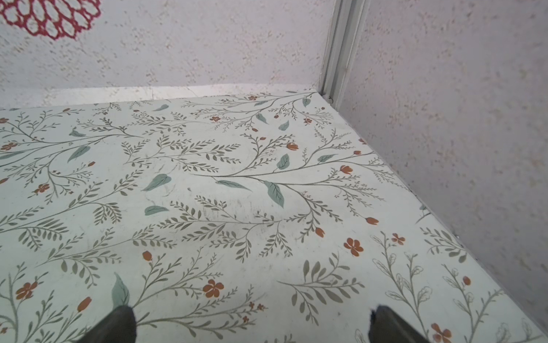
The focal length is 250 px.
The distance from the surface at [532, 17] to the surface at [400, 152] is 0.179 meters.
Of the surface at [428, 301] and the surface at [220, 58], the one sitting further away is the surface at [220, 58].
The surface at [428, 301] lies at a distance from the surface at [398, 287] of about 0.022 meters.
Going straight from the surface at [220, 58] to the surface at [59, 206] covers 0.335 meters.
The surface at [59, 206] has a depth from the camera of 0.225 meters.
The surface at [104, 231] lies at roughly 0.211 meters from the camera.
